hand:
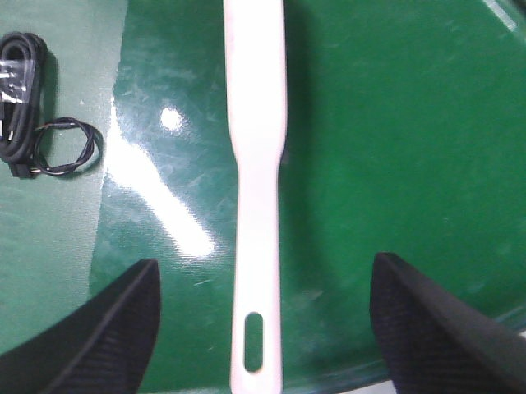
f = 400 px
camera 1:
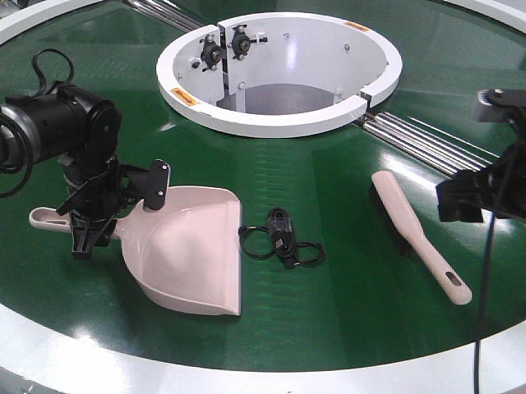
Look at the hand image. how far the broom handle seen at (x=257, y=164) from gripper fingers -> Approximately 13.0 cm.
